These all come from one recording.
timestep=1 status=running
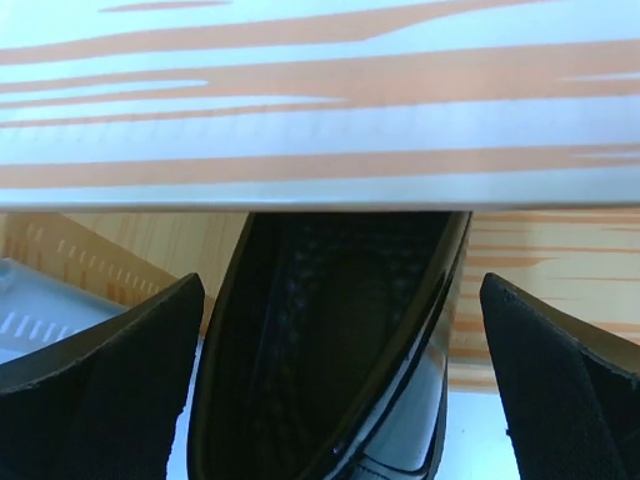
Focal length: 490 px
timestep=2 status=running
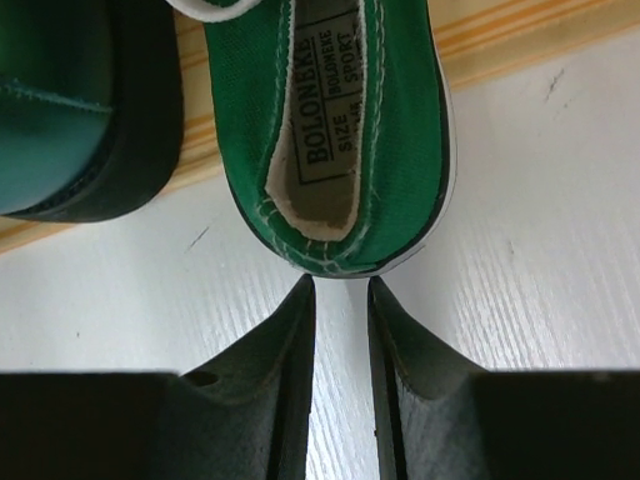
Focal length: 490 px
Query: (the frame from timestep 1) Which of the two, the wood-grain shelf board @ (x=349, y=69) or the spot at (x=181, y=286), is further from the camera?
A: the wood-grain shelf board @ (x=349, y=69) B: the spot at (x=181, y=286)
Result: B
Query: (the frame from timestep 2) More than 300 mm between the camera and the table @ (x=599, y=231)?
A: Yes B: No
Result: B
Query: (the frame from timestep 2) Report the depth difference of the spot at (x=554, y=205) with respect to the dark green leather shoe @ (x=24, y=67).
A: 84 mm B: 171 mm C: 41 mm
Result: C
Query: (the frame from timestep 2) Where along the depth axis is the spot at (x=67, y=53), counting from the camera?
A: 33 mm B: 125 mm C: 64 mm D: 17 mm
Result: B
